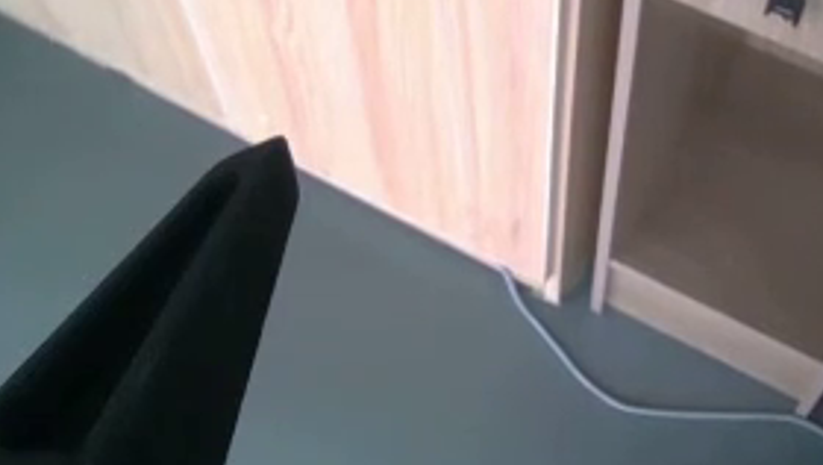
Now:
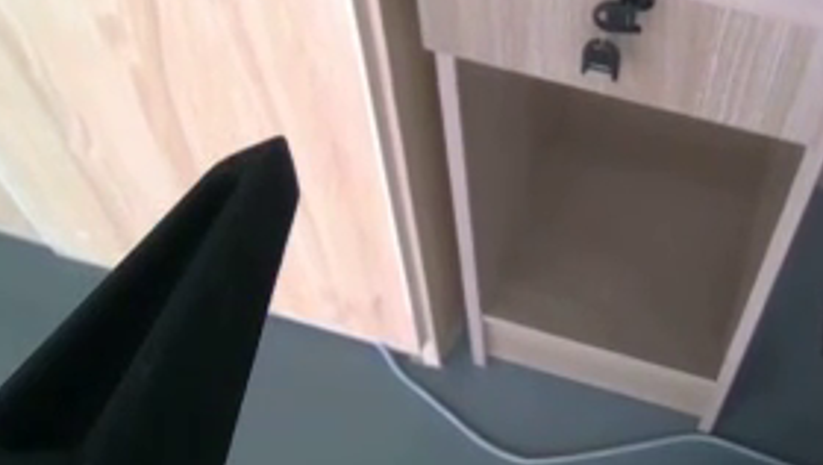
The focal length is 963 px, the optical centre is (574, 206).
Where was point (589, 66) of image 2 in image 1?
[773, 9]
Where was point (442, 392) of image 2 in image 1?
[556, 329]
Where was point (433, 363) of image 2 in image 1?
[553, 299]
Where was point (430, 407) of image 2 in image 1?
[543, 342]
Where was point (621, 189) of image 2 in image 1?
[762, 168]
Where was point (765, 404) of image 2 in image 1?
out of view
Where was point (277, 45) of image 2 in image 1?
out of view
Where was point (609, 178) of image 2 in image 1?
[753, 155]
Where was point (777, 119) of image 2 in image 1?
out of view
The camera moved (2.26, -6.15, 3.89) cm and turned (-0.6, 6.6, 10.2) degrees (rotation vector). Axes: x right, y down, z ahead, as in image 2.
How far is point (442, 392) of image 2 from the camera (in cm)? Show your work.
In image 1: (556, 329)
Lens distortion: small
Corrected for the turn = (556, 329) rotated by (0.6, -6.6, -10.2) degrees = (466, 331)
Disparity in y = 331 − 392 = -61 px
Pixels from centre = 331 − 206 = 125 px
Depth = (focal length × move down − pixels from centre × move ahead) / disparity = (963 × (-6.15) − 125 × 3.89) / (-61) = (-5922.45 − 486.25) / (-61) = -6408.7 / (-61) = 105.1 cm
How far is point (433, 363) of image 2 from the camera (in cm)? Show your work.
In image 1: (553, 299)
Lens distortion: small
Corrected for the turn = (553, 299) rotated by (0.6, -6.6, -10.2) degrees = (458, 302)
Disparity in y = 302 − 363 = -61 px
Pixels from centre = 302 − 206 = 96 px
Depth = (focal length × move down − pixels from centre × move ahead) / disparity = (963 × (-6.15) − 96 × 3.89) / (-61) = (-5922.45 − 373.44) / (-61) = -6295.89 / (-61) = 103.2 cm
